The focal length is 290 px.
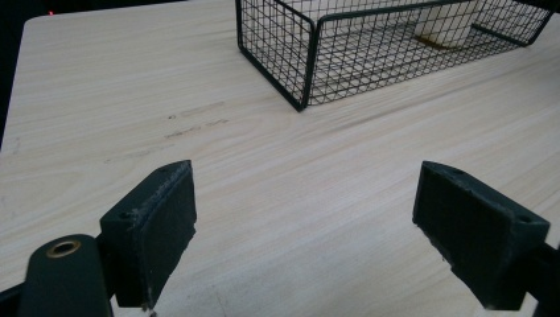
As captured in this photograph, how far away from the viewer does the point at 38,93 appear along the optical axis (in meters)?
0.274

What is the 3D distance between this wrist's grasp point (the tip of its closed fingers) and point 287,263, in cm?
7.4

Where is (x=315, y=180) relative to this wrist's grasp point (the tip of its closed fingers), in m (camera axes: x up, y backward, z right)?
(-0.008, -0.096, 0.016)

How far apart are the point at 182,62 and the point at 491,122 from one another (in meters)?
0.322

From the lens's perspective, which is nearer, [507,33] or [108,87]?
[108,87]

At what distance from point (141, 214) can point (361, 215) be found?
152 millimetres

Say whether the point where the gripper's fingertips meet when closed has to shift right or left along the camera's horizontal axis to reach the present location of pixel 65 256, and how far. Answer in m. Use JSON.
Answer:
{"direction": "left", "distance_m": 0.053}

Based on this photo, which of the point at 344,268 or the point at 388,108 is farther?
the point at 388,108

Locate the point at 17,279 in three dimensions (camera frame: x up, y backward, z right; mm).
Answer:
(-64, -150, -138)

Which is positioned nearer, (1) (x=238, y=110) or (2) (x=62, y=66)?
(1) (x=238, y=110)

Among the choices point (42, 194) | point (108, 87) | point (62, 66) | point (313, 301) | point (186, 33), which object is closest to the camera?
point (313, 301)

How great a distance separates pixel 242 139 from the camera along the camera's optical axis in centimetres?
23.8

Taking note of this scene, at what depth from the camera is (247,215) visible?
0.186 meters

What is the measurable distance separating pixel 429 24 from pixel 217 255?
0.402 metres

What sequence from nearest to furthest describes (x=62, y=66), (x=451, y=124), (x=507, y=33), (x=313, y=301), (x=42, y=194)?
(x=313, y=301) < (x=42, y=194) < (x=451, y=124) < (x=62, y=66) < (x=507, y=33)

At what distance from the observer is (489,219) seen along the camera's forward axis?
0.232 ft

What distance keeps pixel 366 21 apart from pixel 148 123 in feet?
1.157

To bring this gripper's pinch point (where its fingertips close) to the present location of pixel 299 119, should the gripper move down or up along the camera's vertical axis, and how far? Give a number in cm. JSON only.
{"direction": "up", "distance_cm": 4.3}

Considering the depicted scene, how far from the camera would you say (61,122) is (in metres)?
0.245

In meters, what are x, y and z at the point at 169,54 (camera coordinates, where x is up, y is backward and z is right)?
(0.122, -0.336, -0.130)

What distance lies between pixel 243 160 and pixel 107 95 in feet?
0.529

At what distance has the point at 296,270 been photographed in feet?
0.533

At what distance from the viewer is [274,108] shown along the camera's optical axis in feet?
0.881

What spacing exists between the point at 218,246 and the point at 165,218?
3.99 inches

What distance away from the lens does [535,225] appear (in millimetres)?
63

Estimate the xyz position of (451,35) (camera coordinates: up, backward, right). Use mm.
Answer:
(165, -380, 228)

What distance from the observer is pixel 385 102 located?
11.13 inches
